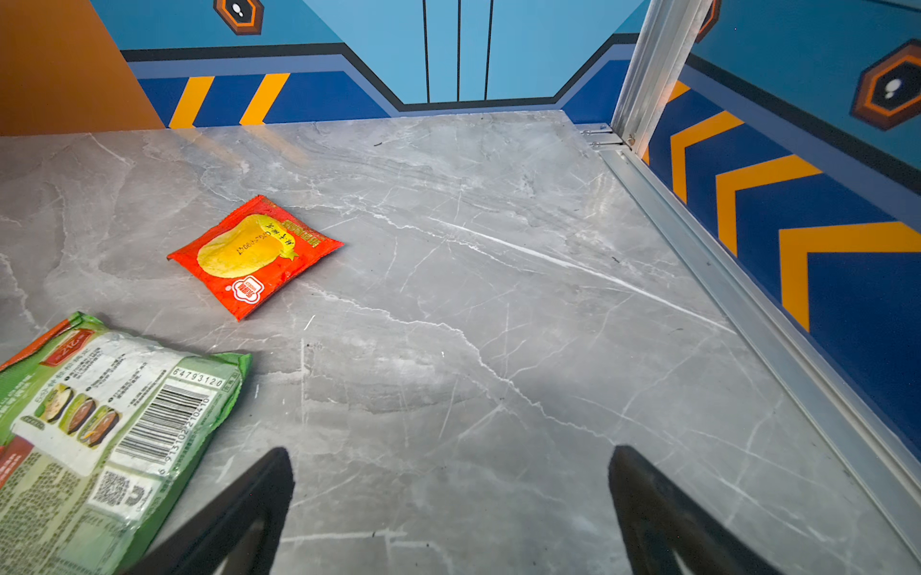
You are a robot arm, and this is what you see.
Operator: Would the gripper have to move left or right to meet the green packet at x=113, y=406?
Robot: Left.
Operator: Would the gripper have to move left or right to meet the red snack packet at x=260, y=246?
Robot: Left.
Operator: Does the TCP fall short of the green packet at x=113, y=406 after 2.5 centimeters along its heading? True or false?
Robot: True.
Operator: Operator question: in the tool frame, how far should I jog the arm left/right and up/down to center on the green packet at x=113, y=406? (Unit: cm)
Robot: Left by 17 centimeters, then down by 4 centimeters.
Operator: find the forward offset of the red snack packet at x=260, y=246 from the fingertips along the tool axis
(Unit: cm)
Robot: 16 centimeters.
